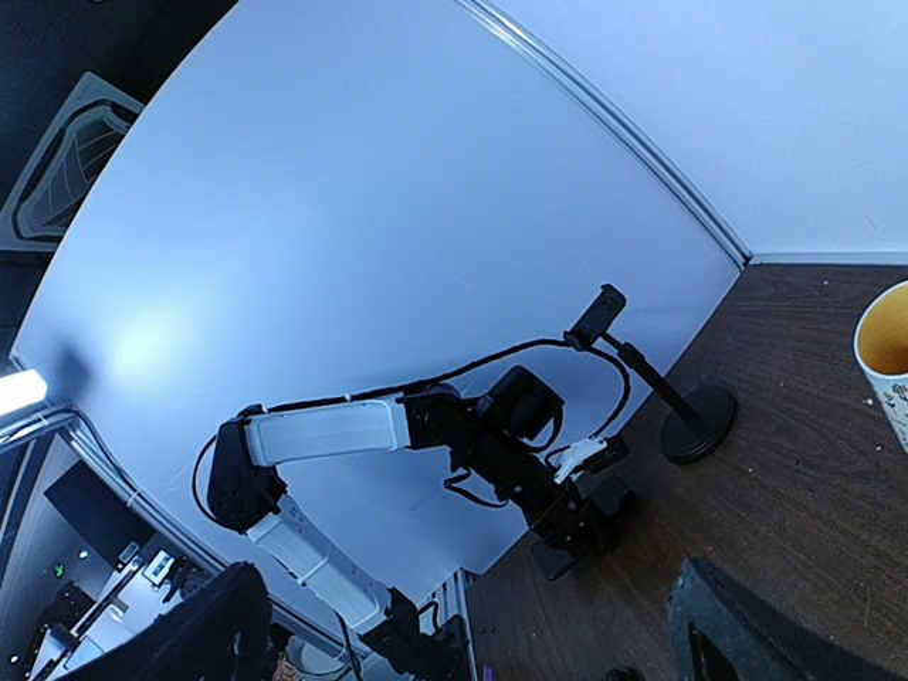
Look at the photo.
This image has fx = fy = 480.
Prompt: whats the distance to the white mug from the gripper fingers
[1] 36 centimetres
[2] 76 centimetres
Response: [1]

